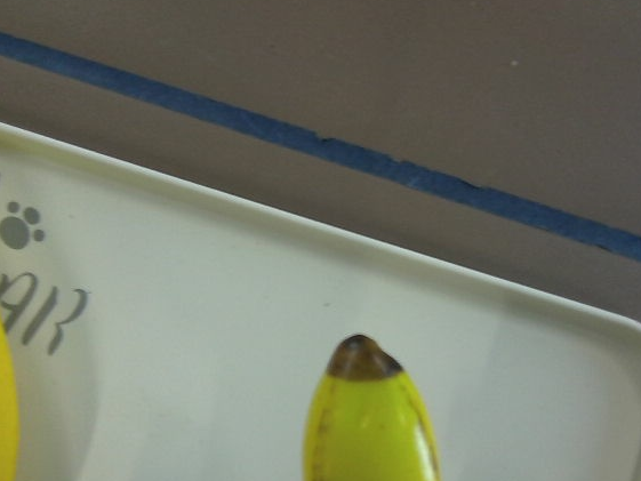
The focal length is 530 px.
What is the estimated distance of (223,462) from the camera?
0.21 meters

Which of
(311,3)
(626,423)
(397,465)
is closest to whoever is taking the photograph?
(397,465)

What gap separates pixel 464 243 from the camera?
0.707 ft

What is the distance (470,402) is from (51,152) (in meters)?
0.20

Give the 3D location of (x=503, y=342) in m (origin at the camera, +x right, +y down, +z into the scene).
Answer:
(0.072, 0.040, 0.209)

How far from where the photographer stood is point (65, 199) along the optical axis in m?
0.22

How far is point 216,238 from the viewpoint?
21.7cm

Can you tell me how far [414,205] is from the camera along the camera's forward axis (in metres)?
0.22

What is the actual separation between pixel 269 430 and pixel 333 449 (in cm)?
8.8

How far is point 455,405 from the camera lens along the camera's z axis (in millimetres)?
208

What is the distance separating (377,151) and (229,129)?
6.3 cm

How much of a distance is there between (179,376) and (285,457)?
5.3 cm

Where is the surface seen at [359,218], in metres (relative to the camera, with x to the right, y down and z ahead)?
(0.016, -0.009, 0.218)

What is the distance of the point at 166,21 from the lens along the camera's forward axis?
0.23 m

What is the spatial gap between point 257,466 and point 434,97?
165 mm

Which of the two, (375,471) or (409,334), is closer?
(375,471)

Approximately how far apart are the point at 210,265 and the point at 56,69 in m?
0.11

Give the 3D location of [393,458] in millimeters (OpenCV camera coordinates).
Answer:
(17, 51, 125)

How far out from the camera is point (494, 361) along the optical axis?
8.21 inches

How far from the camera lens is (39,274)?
0.22 m

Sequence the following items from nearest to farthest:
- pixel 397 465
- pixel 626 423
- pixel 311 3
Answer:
1. pixel 397 465
2. pixel 626 423
3. pixel 311 3

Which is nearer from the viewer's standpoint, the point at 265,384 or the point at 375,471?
the point at 375,471

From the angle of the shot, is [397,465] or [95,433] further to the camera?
[95,433]
